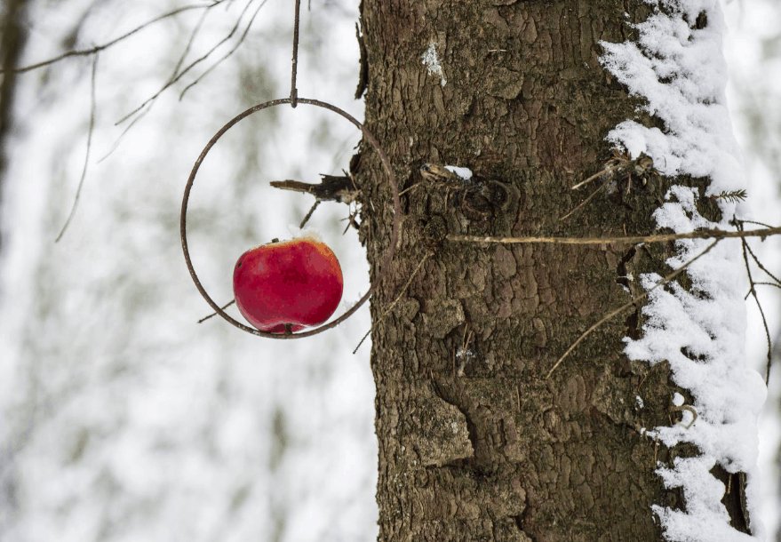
Give the depth of the metal ring relative to the camera. Tell me briefly.
About 62.5 cm.

Check whether the red apple measures more than 4 cm from side to side.
yep

From this photo, how wide is the metal ring? Tell me briefly.
14.9 cm or so.

